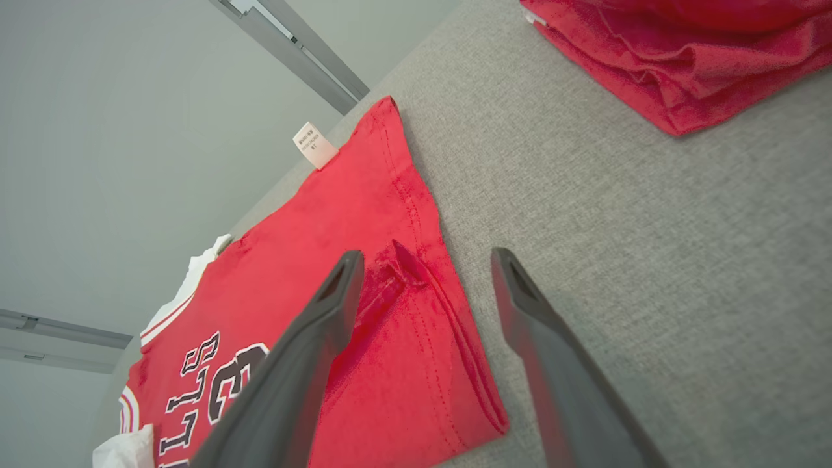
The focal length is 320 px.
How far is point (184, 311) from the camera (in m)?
0.347
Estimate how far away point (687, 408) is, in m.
0.090
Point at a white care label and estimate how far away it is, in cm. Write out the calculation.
Location: (319, 151)
Opposite edges: (299, 131), (329, 160)
Span in pixels = √((329 − 299)² + (160 − 131)²) = 42 px
Physical span ≈ 3.1 cm
Depth = focal length × physical span / span in pixels = 320 × 3.1 / 42 = 23.6 cm
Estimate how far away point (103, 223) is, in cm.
65.9
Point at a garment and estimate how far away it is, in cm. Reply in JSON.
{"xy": [411, 410], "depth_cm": 12.9}
